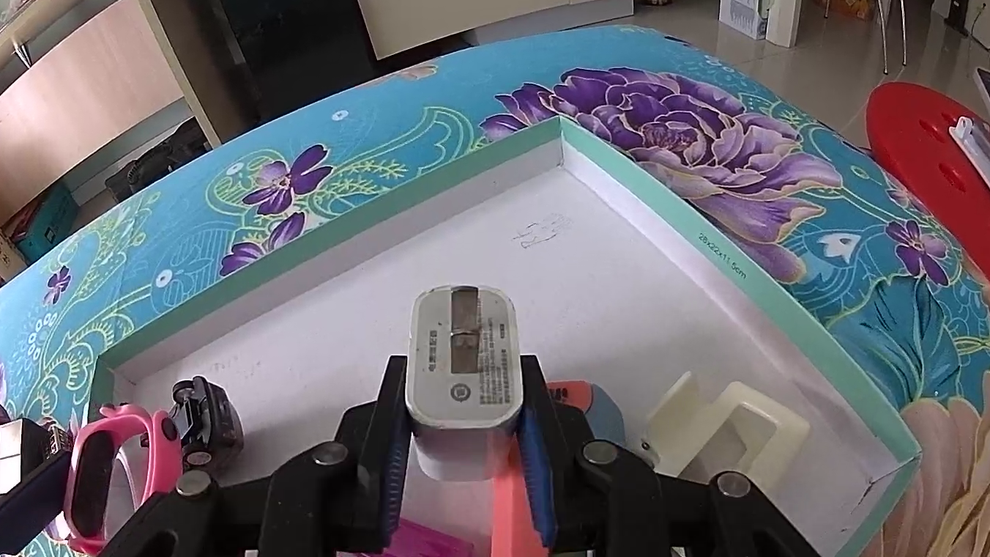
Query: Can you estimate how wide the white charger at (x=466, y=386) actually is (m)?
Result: Something like 0.027 meters.
